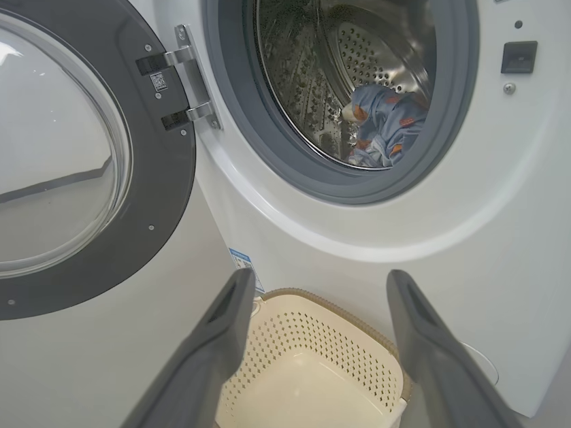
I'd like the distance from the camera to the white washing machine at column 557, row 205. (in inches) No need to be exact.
The white washing machine at column 557, row 205 sits about 10 inches away.
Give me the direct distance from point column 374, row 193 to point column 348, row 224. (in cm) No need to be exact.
About 7 centimeters apart.
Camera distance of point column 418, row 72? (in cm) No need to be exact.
57 centimeters from the camera.
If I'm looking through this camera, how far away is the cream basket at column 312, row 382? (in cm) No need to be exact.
It's 55 centimeters away.
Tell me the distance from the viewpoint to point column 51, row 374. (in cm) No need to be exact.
Roughly 69 centimeters.
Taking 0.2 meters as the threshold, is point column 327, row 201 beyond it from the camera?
yes
